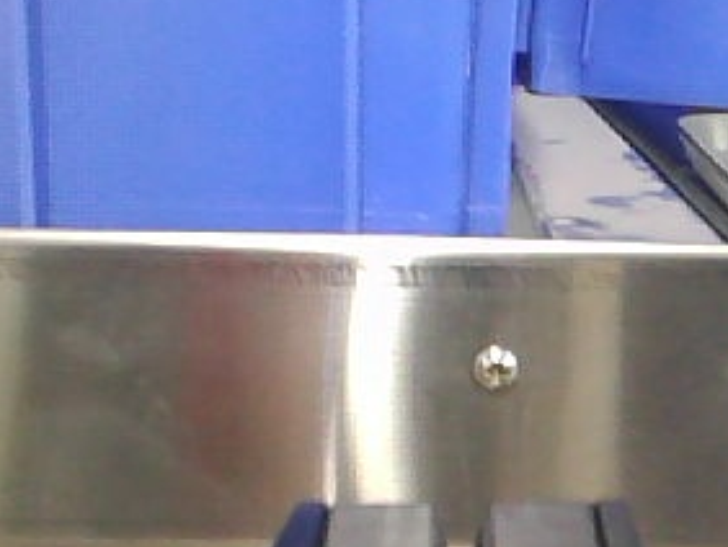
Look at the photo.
Query: Estimate how far pixel (287,401) lies from pixel (626,457) in the physical scene.
A: 12.8 centimeters B: 7.0 centimeters
Result: B
Query: Distance between pixel (156,486) and pixel (205,194) please
A: 13.4 centimeters B: 1.3 centimeters C: 2.9 centimeters D: 6.2 centimeters
Result: D
Query: Nearer to camera: pixel (40,101), or pixel (693,34)?
A: pixel (693,34) B: pixel (40,101)
Result: B
Query: camera to pixel (626,457) distance pls
A: 26.0 centimeters B: 44.2 centimeters
Result: A
Query: What is the depth value of pixel (156,486)?
A: 26.3 centimeters B: 17.2 centimeters
Result: A
Query: Measure pixel (40,101) to pixel (693,34), straight line.
A: 77.9 centimeters B: 32.5 centimeters C: 50.3 centimeters
Result: B
Query: What's the distance to pixel (287,401) from the camera position?
A: 26.0 centimeters B: 12.3 centimeters
Result: A
Query: How far does the camera sit from pixel (166,197)?
A: 14.7 centimeters B: 27.7 centimeters C: 4.2 centimeters D: 7.8 centimeters
Result: B
